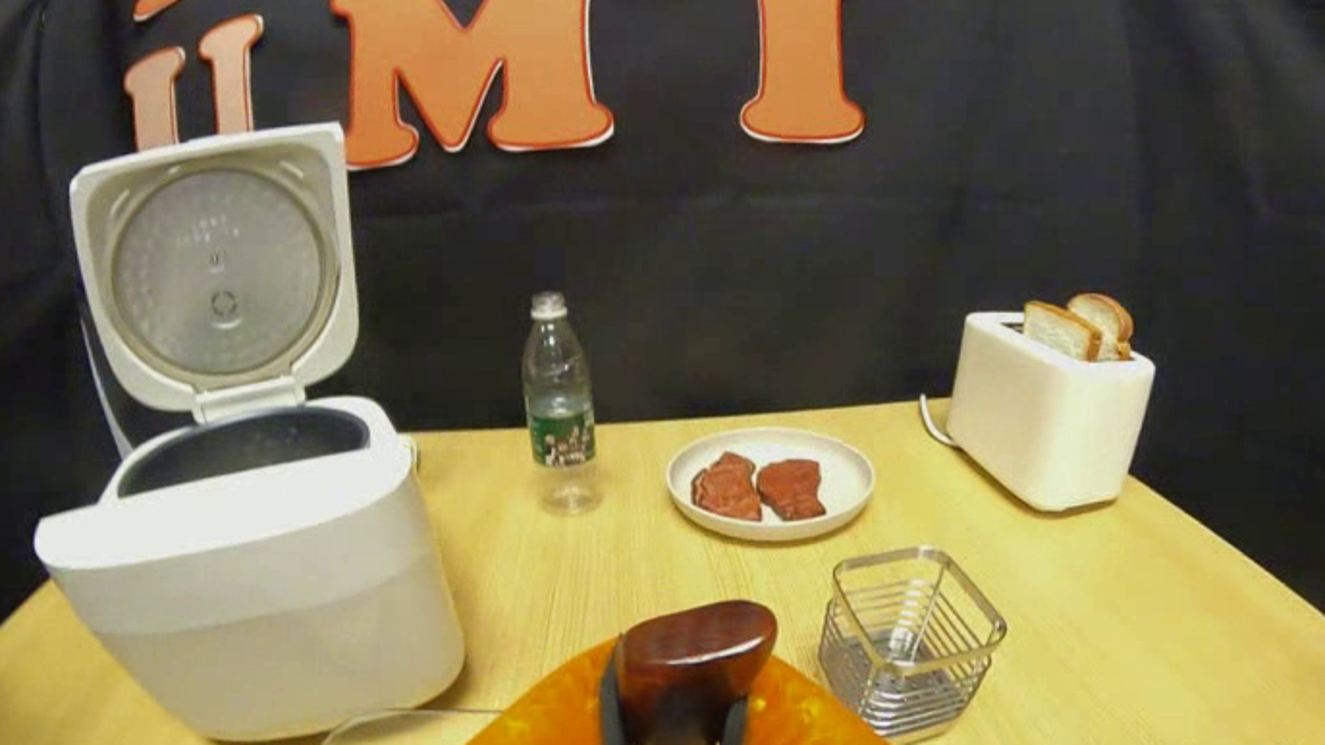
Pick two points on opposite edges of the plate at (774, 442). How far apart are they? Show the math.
Actual size ≈ 19.4 cm
Opposite edges: (668, 484), (872, 484)
Apparent size = 872 - 668 = 204 px
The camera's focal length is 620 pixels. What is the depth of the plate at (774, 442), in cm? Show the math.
Distance from the camera = focal length * actual size / apparent size = 620 * 19.4 / 204 = 59.0 cm
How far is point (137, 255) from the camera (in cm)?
33.6
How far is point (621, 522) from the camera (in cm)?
53.2
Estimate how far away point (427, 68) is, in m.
0.63
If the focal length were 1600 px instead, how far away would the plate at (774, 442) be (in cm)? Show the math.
Distance from the camera = focal length * actual size / apparent size = 1600 * 19.4 / 204 = 152.2 cm
